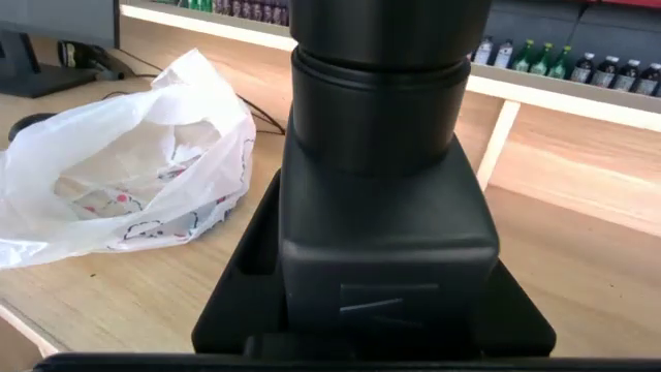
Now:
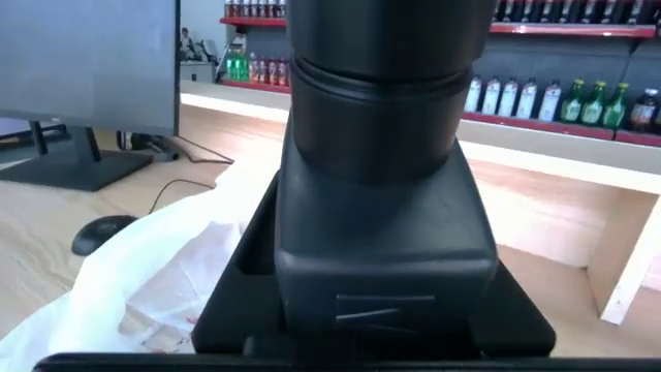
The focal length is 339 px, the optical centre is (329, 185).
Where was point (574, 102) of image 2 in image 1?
[523, 62]
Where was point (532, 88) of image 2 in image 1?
[487, 45]
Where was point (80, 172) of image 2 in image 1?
[17, 81]
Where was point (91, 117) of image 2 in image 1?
[24, 23]
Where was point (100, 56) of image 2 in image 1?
out of view
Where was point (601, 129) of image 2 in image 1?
hidden
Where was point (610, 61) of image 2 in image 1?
[560, 24]
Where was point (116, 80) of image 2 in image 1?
out of view
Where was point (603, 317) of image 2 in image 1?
hidden
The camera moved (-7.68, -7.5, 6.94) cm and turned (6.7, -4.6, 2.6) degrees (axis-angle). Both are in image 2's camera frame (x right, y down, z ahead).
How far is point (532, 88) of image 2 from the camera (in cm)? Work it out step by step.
In image 1: (487, 45)
Lens distortion: small
With the camera's turn undone = (487, 45) rotated by (-6.7, 4.6, -2.6) degrees = (508, 77)
Parallax in x = 508 − 532 = -24 px
Pixels from centre = 508 − 329 = 179 px
Depth = (focal length × move right − pixels from centre × move ahead) / parallax = (339 × (-7.68) − 179 × 6.94) / (-24) = (-2603.52 − 1242.26) / (-24) = -3845.78 / (-24) = 160.2 cm
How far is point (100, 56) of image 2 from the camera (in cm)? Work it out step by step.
In image 1: out of view, so can't triangulate
Depth ≈ 55.7 cm
